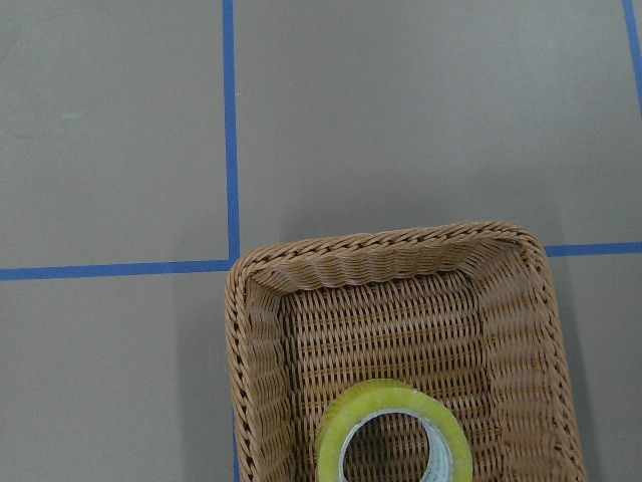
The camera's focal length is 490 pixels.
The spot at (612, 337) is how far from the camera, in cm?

43.8 centimeters

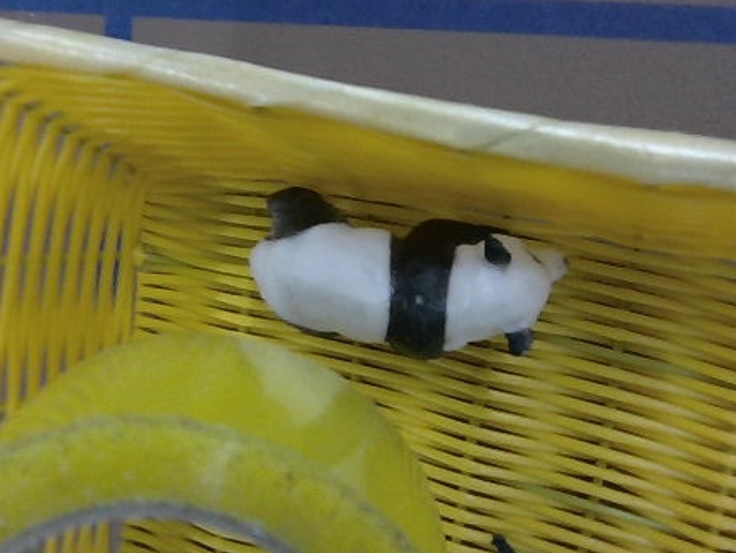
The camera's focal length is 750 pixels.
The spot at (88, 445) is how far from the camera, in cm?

10.5 centimeters

